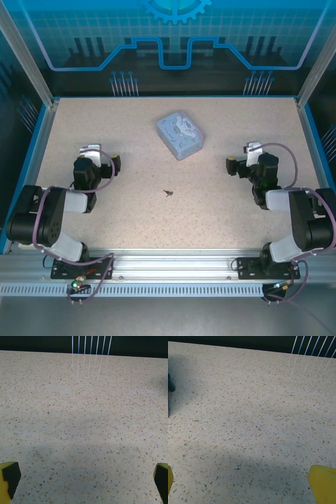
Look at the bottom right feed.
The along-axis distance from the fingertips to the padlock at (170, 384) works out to 20 cm.
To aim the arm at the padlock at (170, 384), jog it 13 cm to the left and 2 cm up.
